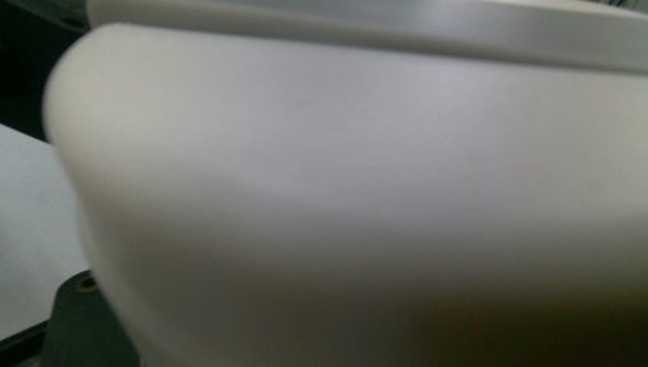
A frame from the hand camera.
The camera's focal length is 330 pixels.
Input: Report the depth value at point (75, 250).
Output: The depth is 6.3 inches.
Input: What is the direct line distance between point (51, 202) and point (75, 250)?
Output: roughly 1.9 inches
Input: From the camera, how far is point (34, 219)?
Output: Roughly 6.9 inches.
Input: Find the depth of point (51, 202).
Output: It's about 7.3 inches away.
Input: i need the depth for point (55, 222)
Output: Somewhere near 6.8 inches.
Input: So how far is point (55, 222) from point (34, 288)?
Output: About 1.7 inches, straight-line.
Input: Measure point (34, 219) to point (61, 187), straight line.
Output: Roughly 1.1 inches.
Input: is point (34, 288) behind point (61, 187) depth-wise
Return a boolean.
Output: False
